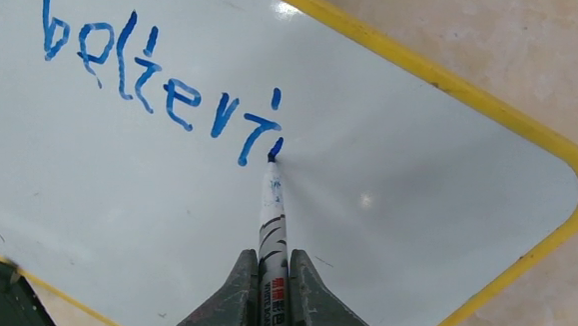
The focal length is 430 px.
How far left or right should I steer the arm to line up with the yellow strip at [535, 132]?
9 centimetres to the right.
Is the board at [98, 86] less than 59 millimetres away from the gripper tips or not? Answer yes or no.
No.
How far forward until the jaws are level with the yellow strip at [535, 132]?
4 centimetres.
